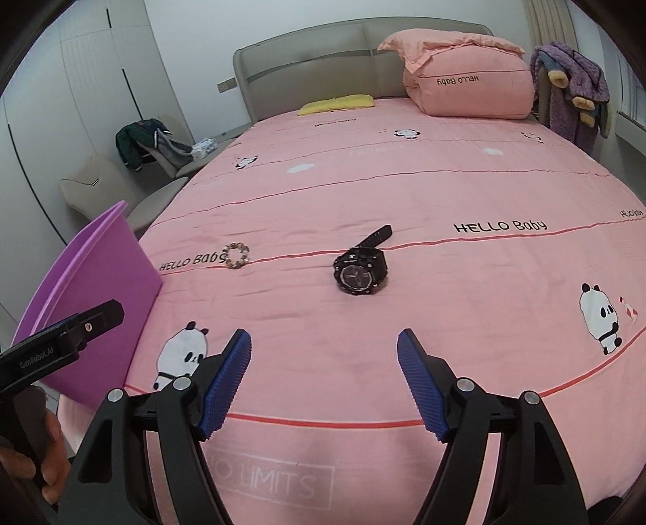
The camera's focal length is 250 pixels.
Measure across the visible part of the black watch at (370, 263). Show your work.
Real size ≈ 5.8 cm
Opposite edges: (357, 244), (383, 281)
Apparent size = √((383 - 357)² + (281 - 244)²) = 45 px
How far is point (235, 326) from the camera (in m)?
0.31
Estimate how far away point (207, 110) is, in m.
1.58
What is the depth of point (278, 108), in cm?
142.5
